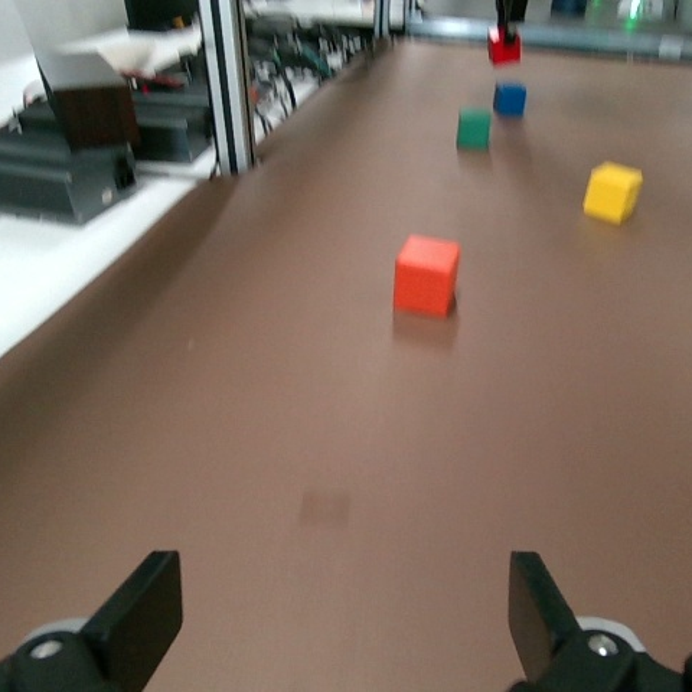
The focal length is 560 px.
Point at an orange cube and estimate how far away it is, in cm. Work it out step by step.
Position in the image: (427, 260)
Edge pixels: (420, 311), (430, 238)
Size in the image = sqrt((430 - 420)^2 + (311 - 238)^2) = 74 px
Actual size ≈ 6.7 cm
Depth = focal length * actual size / size in the image = 560 * 6.7 / 74 = 50.7 cm
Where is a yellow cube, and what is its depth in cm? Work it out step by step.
Position in the image: (613, 191)
Edge pixels: (605, 219), (620, 166)
Size in the image = sqrt((620 - 605)^2 + (219 - 166)^2) = 55 px
Actual size ≈ 6.9 cm
Depth = focal length * actual size / size in the image = 560 * 6.9 / 55 = 70.3 cm
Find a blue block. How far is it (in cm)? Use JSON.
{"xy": [511, 94], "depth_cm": 106.1}
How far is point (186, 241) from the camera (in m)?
0.595
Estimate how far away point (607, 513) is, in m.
0.339
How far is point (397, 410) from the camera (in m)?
0.403
